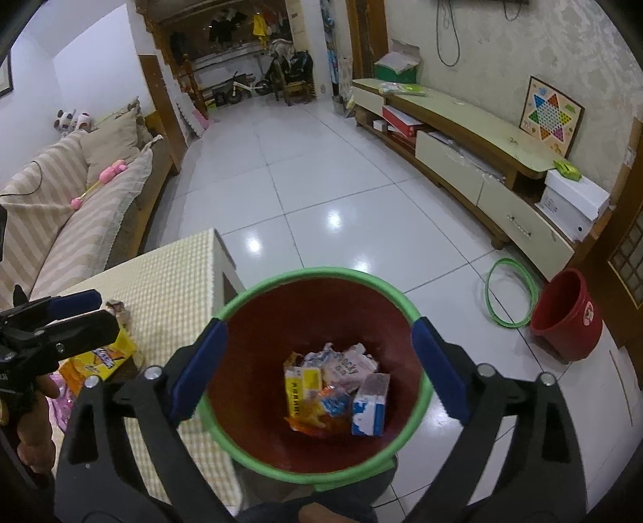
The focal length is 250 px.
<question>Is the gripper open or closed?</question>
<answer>The gripper is open.</answer>
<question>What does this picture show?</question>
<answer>A living room with a white tiled floor, a sofa on the left and a long low cabinet on the right, with a gripper's jaws in front of a green-rimmed tub holding a few small packages.</answer>
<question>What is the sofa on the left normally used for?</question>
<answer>Sitting or resting on.</answer>
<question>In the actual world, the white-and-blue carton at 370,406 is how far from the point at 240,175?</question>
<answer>I get 1.512 metres.</answer>
